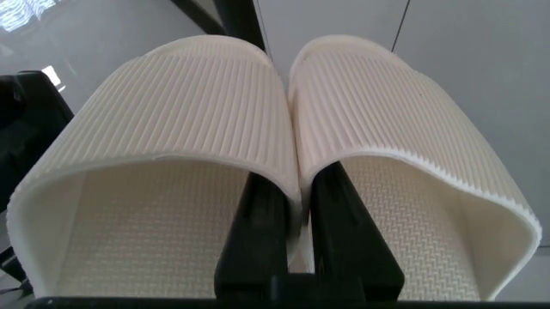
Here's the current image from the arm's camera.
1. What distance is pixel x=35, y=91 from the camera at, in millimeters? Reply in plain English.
Pixel x=35, y=91 appears at a camera distance of 346 mm.
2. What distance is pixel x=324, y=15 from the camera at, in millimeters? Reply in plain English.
Pixel x=324, y=15 appears at a camera distance of 405 mm.
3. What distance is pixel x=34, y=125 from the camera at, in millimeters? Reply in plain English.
Pixel x=34, y=125 appears at a camera distance of 340 mm.
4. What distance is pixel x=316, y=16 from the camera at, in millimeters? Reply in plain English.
Pixel x=316, y=16 appears at a camera distance of 416 mm.
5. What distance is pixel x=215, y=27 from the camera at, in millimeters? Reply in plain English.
Pixel x=215, y=27 appears at a camera distance of 796 mm.
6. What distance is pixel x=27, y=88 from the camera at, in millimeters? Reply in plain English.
Pixel x=27, y=88 appears at a camera distance of 340 mm.
